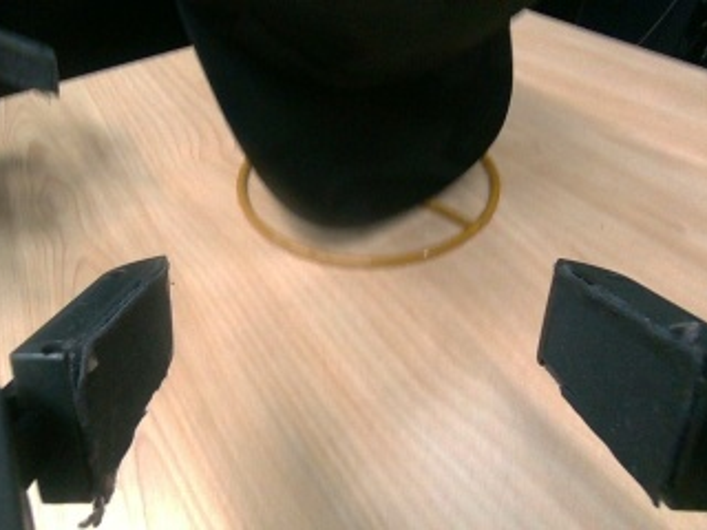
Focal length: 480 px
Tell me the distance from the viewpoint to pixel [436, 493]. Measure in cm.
17.3 centimeters
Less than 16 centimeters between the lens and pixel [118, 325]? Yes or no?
yes
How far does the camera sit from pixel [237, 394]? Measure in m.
0.197 meters
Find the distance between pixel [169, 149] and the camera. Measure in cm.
33.0 centimeters
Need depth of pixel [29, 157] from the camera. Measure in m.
0.323 meters
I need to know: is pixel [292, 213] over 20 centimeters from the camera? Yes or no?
yes
